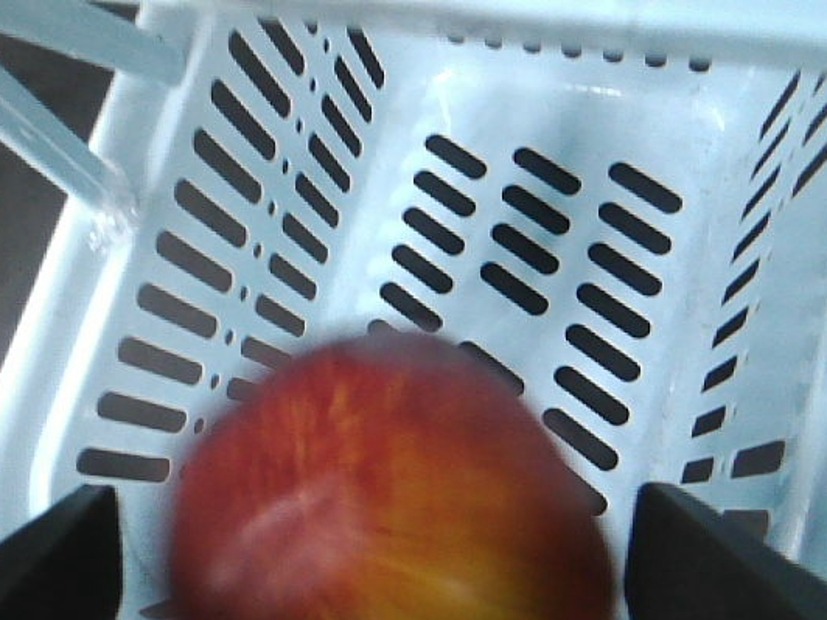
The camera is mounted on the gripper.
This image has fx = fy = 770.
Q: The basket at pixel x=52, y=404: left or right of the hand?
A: Looks like left.
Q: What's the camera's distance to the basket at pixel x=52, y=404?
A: 185 millimetres.
